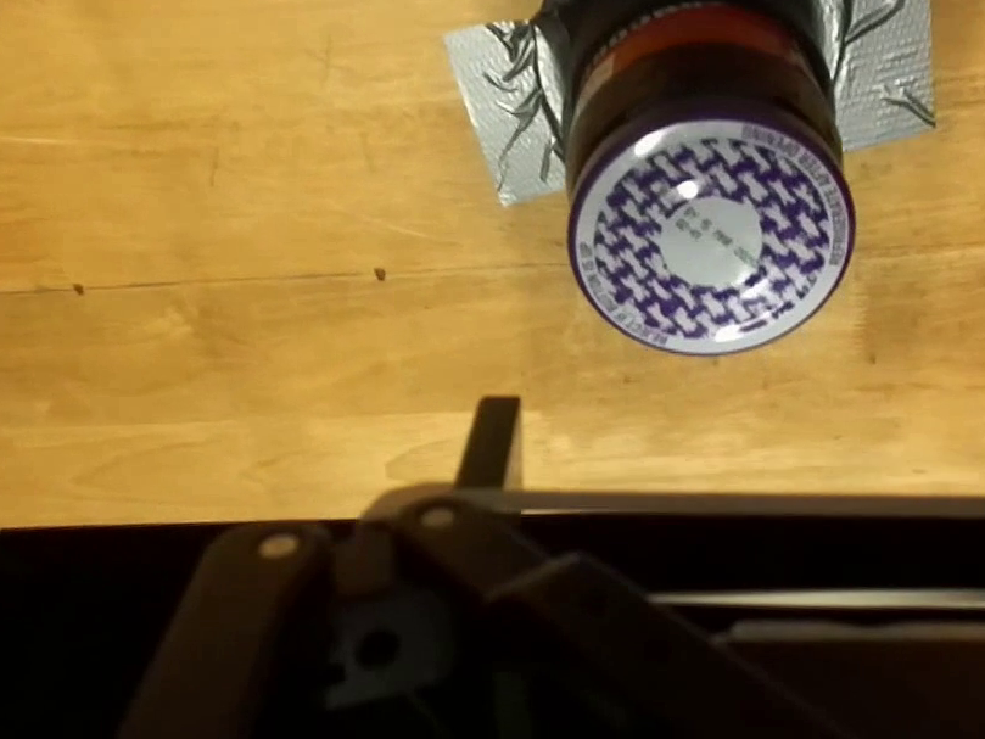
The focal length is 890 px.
Operator: the lid located at (711, 223) how wide
a: 2.5 inches
b: 1.6 inches
Robot: a
